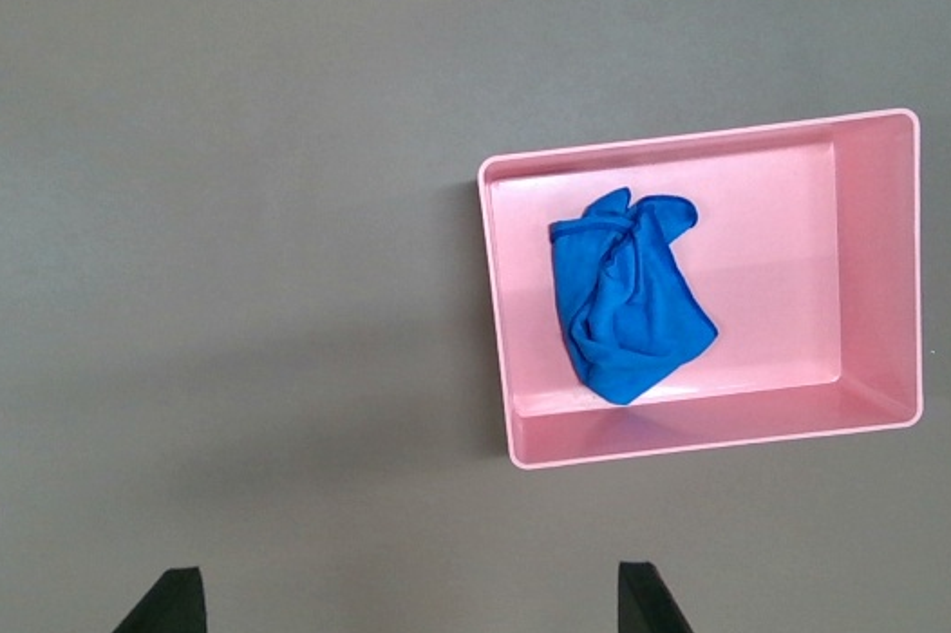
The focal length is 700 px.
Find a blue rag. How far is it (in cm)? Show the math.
Position in the image: (631, 319)
Edge pixels: (615, 191), (648, 387)
Span in the image = √((648 − 615)² + (387 − 191)²) = 199 px
Actual span ≈ 17.3 cm
Depth = focal length × actual span ÷ span in the image = 700 × 17.3 ÷ 199 = 60.9 cm
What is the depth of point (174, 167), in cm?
61.3
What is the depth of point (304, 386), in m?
0.644
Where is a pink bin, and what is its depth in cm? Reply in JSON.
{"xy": [801, 255], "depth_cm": 61.4}
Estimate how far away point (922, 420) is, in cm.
63.8
